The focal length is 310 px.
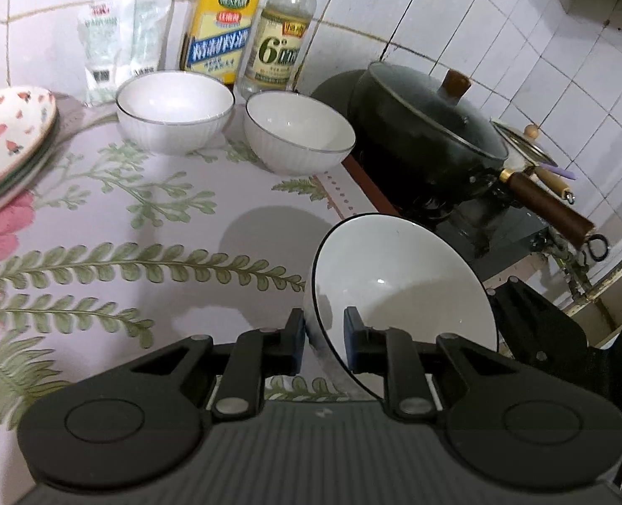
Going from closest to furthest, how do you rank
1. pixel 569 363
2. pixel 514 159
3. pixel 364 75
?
pixel 569 363
pixel 364 75
pixel 514 159

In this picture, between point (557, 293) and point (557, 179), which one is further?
point (557, 293)

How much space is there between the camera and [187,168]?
28.3 cm

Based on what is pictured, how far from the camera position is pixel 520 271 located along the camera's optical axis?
666 millimetres

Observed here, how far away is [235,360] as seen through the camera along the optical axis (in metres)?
0.081

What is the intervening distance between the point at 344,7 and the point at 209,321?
47.4 centimetres

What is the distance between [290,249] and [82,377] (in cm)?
19.4

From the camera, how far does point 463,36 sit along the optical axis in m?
0.494

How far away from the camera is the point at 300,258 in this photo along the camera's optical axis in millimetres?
267

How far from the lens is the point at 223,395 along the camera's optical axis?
0.213 feet

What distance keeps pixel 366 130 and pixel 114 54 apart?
339mm

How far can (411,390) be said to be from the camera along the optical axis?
65mm

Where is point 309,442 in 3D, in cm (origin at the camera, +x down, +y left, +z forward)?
(3.6, 0.1, 5.1)

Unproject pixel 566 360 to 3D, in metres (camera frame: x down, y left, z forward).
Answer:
(0.067, -0.152, 0.132)

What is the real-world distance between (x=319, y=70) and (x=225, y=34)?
0.214m

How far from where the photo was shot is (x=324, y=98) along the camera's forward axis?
0.520m

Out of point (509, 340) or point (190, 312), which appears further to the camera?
point (190, 312)

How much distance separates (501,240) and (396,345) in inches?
23.20

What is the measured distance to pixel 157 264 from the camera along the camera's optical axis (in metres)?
0.213

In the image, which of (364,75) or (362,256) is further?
(364,75)

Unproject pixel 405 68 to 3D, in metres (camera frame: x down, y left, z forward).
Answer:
(-0.291, -0.149, 0.418)

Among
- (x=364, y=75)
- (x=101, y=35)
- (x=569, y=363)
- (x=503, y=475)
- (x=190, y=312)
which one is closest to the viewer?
(x=503, y=475)

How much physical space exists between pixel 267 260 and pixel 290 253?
0.078 ft
